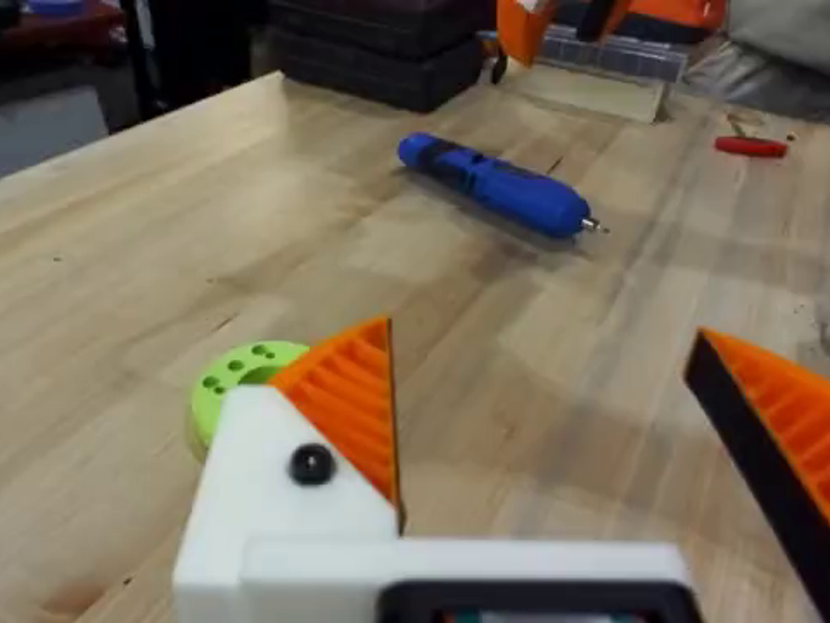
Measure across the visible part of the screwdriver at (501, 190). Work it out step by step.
Physical span ≈ 4.4 cm
Edge pixels: (492, 212), (512, 166)
Apparent span = √((512 − 492)² + (212 − 166)²) = 50 px
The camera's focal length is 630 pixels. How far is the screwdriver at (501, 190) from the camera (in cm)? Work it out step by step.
Distance from the camera = focal length × physical span / apparent span = 630 × 4.4 / 50 = 55.4 cm
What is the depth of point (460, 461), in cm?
36.3
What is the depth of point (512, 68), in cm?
91.0
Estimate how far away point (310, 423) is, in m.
0.156
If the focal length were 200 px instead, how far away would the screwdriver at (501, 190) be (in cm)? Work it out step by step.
Distance from the camera = focal length × physical span / apparent span = 200 × 4.4 / 50 = 17.6 cm
